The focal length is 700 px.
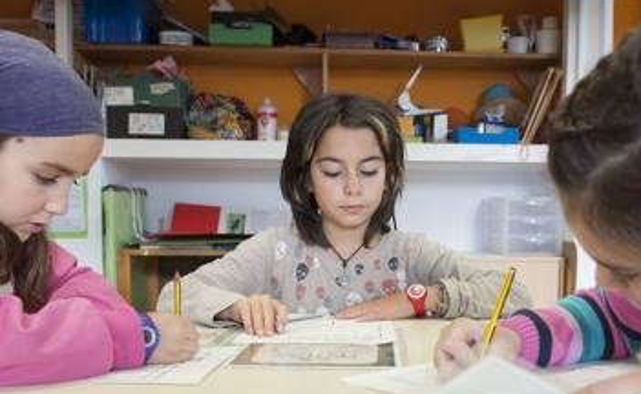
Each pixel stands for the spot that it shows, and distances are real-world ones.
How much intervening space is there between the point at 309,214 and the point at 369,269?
205 millimetres

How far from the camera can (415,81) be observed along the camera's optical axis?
344 cm

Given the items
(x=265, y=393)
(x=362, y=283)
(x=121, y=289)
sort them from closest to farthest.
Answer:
(x=265, y=393)
(x=362, y=283)
(x=121, y=289)

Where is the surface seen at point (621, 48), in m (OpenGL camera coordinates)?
(0.24, 0.12, -0.56)

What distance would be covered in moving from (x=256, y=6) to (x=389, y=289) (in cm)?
217

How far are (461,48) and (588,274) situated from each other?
4.07 feet

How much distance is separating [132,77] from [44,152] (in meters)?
2.17

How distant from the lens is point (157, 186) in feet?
11.2

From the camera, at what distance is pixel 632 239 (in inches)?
21.3

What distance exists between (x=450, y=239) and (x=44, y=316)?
2.79 metres

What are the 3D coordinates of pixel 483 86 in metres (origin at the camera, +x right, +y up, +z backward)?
(0.80, 0.54, -3.42)

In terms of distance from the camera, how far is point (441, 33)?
11.3 feet

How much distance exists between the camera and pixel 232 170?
337cm

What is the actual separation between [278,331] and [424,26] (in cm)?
267

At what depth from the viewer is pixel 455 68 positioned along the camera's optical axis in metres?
3.41

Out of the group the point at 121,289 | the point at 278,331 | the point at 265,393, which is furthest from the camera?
the point at 121,289

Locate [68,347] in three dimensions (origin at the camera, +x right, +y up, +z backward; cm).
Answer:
(-27, -16, -75)

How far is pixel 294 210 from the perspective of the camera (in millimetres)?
1741

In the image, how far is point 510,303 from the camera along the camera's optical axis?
1.33 metres

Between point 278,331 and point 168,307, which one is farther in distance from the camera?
point 168,307

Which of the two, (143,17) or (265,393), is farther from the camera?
(143,17)

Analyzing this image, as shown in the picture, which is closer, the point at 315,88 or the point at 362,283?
the point at 362,283

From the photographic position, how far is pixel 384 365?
0.81 metres
